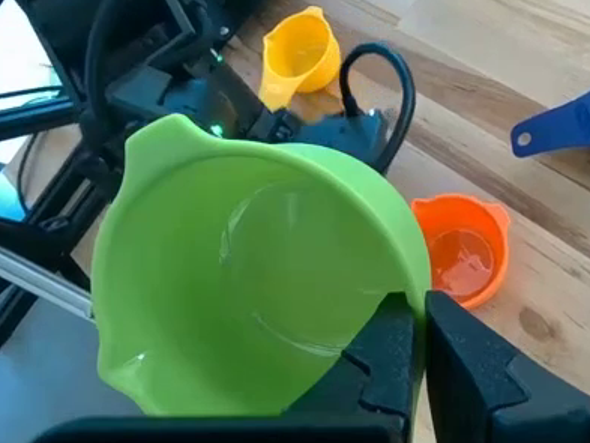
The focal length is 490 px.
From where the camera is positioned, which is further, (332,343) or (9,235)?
(9,235)

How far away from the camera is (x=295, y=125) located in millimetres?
327

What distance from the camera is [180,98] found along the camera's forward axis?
0.23m

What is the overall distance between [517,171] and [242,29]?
0.35m

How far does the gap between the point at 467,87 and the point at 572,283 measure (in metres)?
0.19

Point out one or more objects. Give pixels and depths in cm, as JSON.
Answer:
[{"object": "large green plastic cup", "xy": [251, 280], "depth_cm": 15.0}, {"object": "small yellow plastic cup", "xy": [299, 51], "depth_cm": 49.3}]

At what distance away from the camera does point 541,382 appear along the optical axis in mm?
60

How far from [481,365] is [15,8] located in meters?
0.90

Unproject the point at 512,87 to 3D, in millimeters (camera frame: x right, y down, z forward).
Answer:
(190, -117, 403)

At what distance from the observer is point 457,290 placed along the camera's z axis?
376mm

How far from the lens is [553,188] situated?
1.199 feet

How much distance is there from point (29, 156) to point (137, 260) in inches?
24.57

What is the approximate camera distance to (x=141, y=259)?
0.432ft

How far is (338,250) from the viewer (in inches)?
5.41

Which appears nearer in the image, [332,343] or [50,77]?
[332,343]

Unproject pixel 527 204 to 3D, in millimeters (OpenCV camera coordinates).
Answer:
(189, -14, 372)

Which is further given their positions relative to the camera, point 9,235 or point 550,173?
point 9,235

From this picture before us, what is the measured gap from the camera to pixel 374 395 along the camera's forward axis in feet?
0.20
